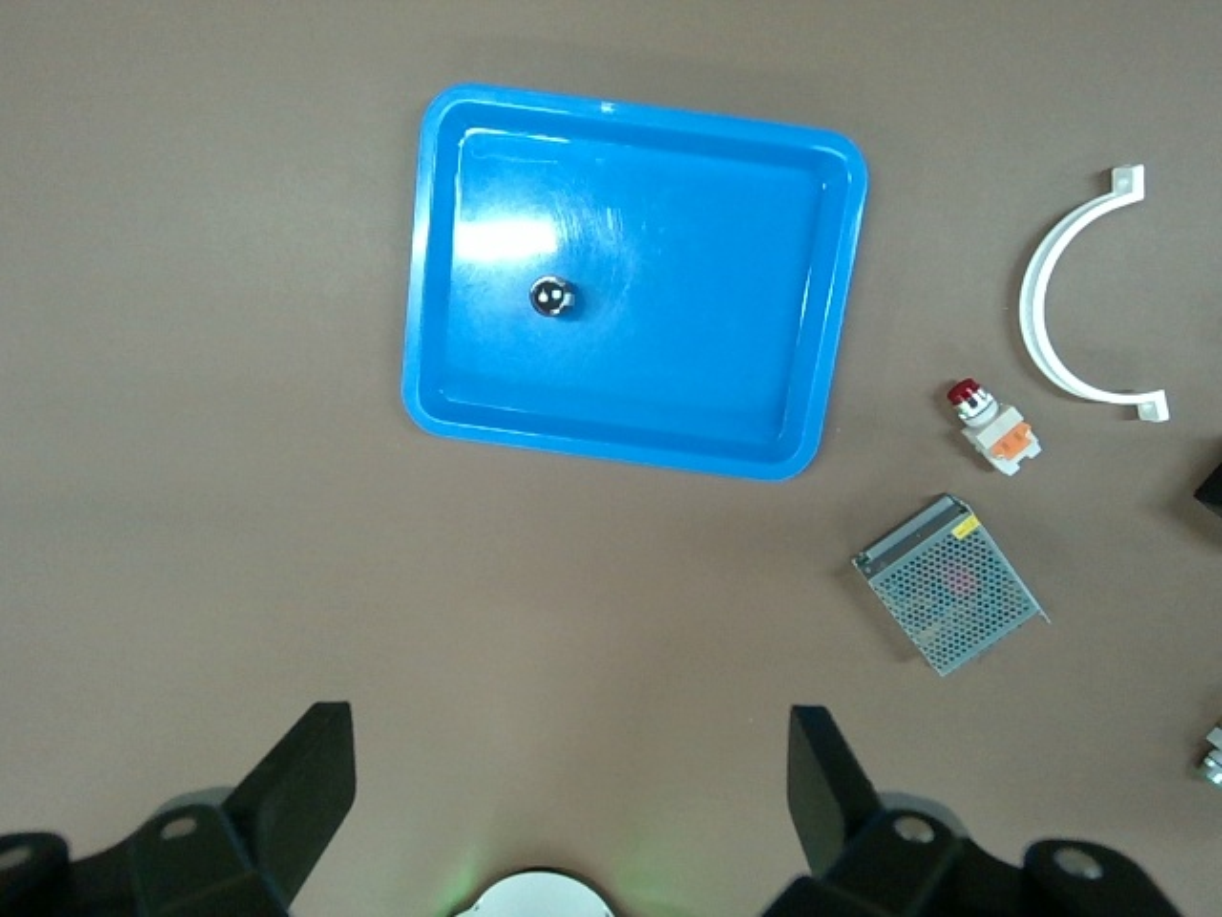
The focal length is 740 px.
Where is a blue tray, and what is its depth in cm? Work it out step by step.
Pixel: (697, 234)
Edge pixels: (413, 253), (842, 311)
Size in the image = sqrt((842 - 413)^2 + (311 - 253)^2) = 433 px
True size: about 33.1 cm
Distance from the camera = focal length * true size / size in the image = 740 * 33.1 / 433 = 56.6 cm
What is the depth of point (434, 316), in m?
0.585
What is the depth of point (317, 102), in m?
0.565
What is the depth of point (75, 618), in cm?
66.2
